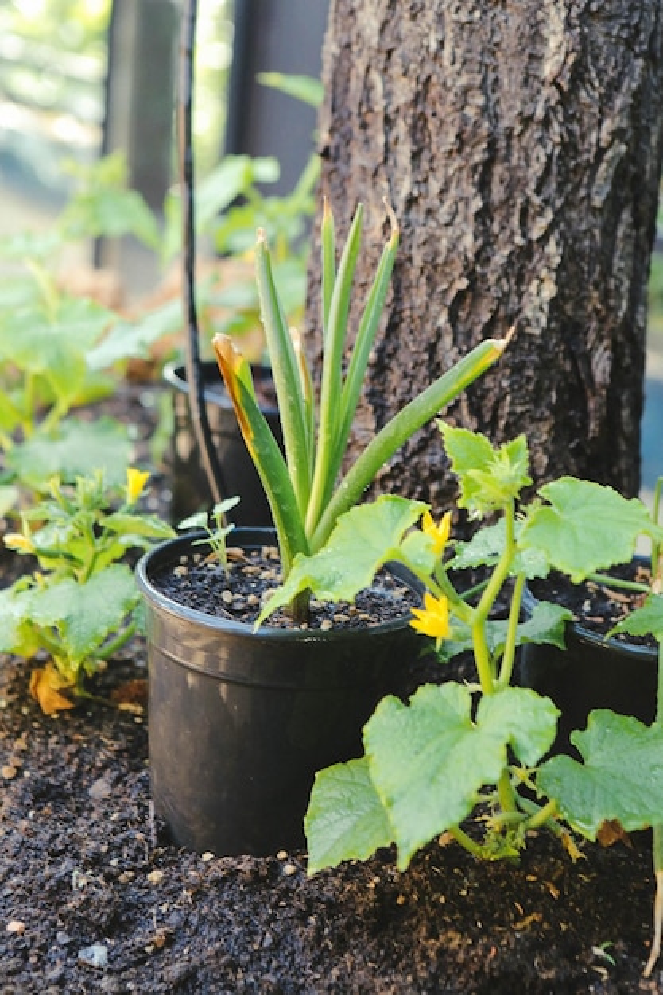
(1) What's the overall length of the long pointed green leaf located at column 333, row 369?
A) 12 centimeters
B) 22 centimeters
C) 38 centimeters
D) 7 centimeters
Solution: B
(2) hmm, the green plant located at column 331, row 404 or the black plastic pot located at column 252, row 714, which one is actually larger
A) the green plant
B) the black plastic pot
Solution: A
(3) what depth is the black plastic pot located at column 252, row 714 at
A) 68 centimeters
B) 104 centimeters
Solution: B
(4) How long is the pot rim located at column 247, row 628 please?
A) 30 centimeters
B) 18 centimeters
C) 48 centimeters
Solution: B
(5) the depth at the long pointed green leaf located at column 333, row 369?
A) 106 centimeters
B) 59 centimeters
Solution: A
